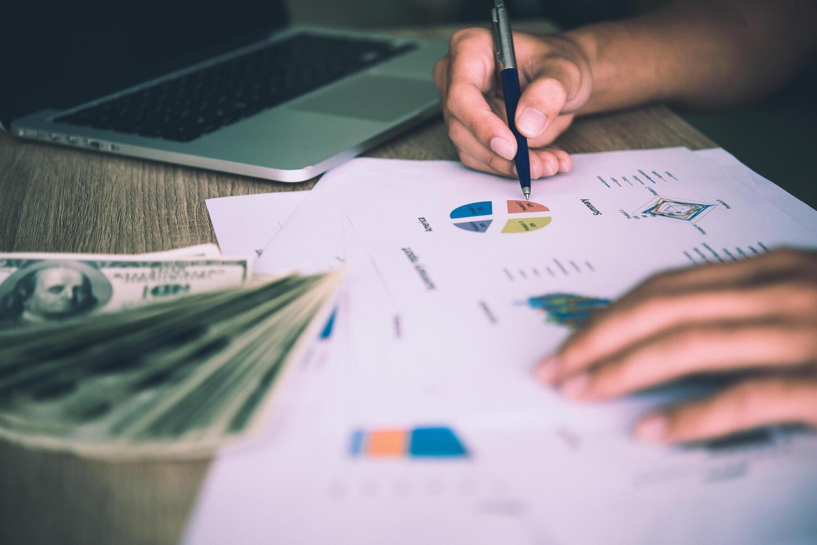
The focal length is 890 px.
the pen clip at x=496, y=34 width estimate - 0.3 centimetres.
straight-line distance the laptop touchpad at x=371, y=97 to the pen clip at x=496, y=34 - 9.9 centimetres.
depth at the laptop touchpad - 58.4 centimetres.
